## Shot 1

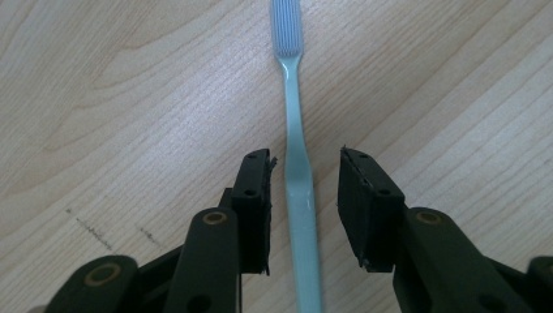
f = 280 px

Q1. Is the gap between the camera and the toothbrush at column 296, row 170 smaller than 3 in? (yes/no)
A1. no

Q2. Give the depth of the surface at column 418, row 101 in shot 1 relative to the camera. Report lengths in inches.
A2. 4.8

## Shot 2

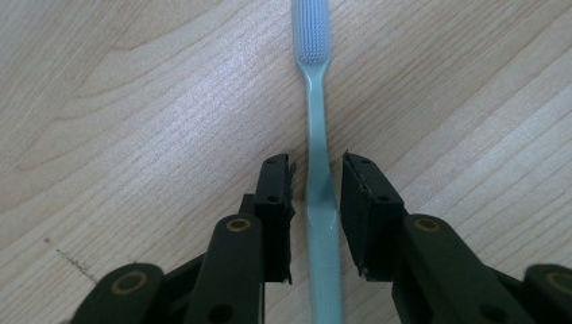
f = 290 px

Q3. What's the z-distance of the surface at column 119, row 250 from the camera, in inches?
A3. 4.9

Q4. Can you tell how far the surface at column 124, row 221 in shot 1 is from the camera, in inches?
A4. 5.6

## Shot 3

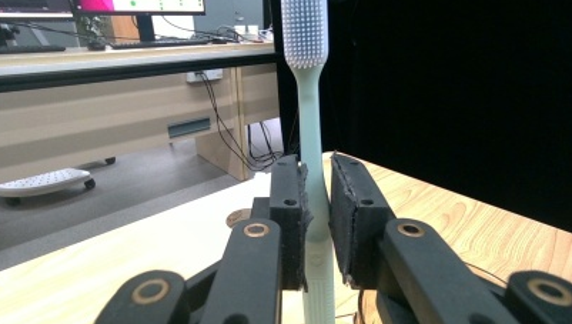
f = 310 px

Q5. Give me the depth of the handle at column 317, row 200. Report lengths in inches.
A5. 4.1

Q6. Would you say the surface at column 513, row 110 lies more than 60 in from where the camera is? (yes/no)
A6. no

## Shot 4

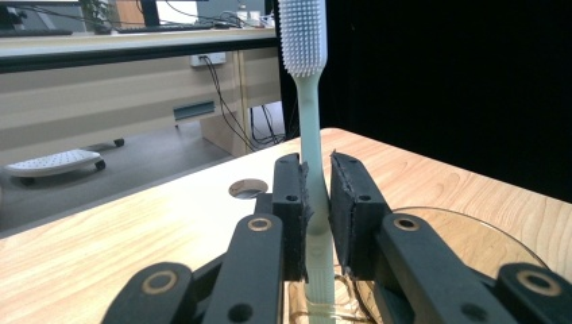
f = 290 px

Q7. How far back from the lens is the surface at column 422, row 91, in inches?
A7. 42.5

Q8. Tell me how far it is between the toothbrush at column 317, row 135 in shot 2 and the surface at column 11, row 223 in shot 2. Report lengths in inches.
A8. 5.2

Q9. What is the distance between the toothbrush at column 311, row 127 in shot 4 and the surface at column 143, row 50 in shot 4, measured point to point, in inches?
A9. 40.4

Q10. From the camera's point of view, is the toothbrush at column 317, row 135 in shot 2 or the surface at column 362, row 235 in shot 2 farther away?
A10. toothbrush at column 317, row 135 in shot 2

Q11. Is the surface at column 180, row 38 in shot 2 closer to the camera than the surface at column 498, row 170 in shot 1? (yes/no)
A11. yes

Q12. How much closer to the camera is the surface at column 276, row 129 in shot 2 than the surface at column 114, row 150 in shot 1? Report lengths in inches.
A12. 0.9

